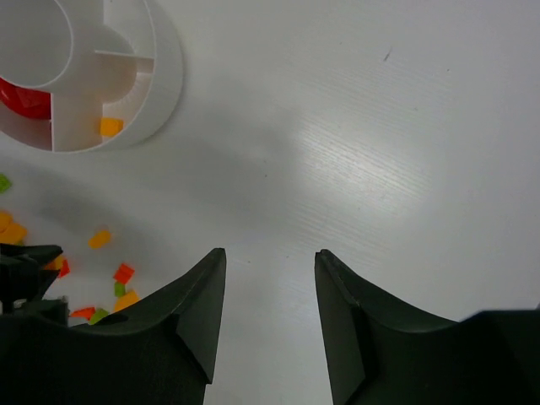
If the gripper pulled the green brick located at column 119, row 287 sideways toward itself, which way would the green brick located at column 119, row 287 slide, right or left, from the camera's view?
right
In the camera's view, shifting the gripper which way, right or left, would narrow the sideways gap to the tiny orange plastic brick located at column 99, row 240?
left
